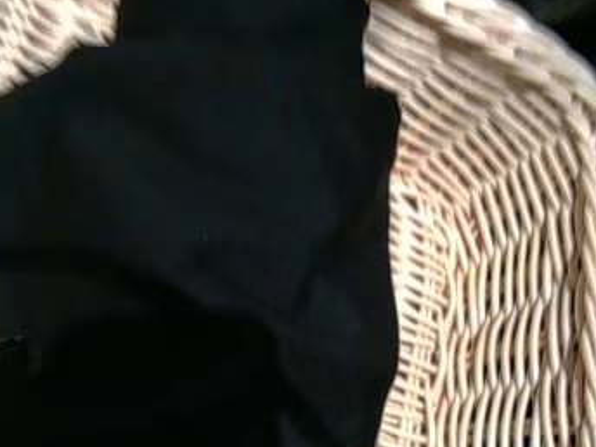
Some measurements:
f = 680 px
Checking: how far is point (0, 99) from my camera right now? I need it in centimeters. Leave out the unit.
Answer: 16.2
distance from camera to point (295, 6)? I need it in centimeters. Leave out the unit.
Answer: 17.8
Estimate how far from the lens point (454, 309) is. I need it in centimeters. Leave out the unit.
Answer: 22.4
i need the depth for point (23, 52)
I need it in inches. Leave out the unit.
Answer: 7.3
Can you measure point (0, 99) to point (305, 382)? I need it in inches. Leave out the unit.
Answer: 3.9
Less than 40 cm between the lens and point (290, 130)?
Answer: yep
